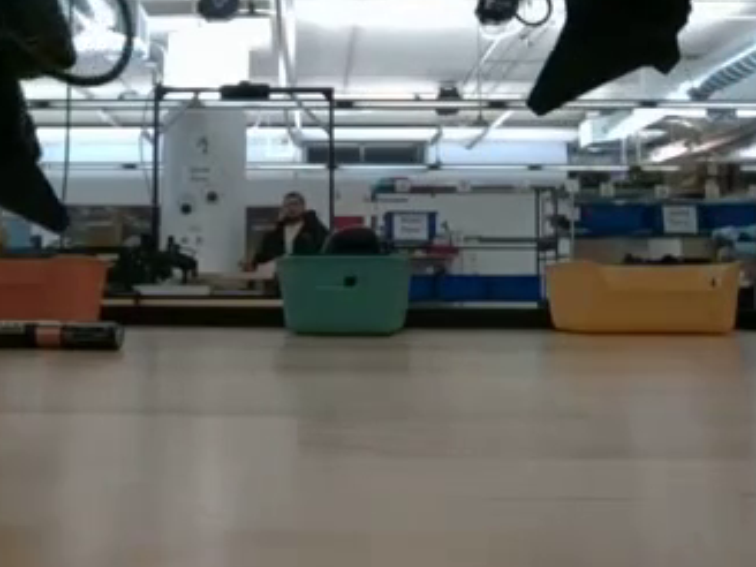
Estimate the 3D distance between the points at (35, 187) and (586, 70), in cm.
32.8
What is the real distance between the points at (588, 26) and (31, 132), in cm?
34.1
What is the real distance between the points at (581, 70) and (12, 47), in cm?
33.6
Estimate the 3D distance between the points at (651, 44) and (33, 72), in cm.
41.9
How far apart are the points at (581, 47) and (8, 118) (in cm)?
33.7
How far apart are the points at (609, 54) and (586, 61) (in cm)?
1.4
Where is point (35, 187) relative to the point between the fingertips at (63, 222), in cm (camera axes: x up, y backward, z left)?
1.9, 0.9, 1.3
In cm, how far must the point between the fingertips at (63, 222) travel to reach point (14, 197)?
2.9
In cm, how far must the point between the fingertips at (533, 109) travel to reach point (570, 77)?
3.1
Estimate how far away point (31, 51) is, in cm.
44.5
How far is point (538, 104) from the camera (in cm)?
47.3
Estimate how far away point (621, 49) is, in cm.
43.6
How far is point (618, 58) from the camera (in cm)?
44.5
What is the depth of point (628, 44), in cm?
43.3
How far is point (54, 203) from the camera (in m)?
0.417
